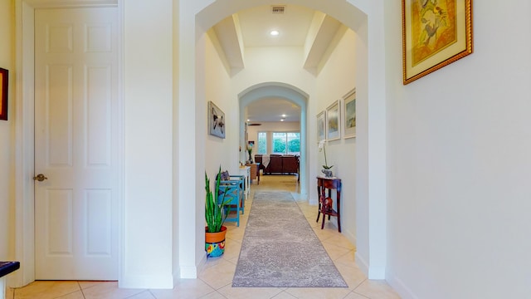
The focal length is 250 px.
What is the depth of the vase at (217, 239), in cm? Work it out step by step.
Edges: (221, 226), (221, 256)
True size ~ 29.0 cm
Size in the image = 256 - 226 = 30 px
Distance from the camera = focal length * true size / size in the image = 250 * 29.0 / 30 = 241.7 cm
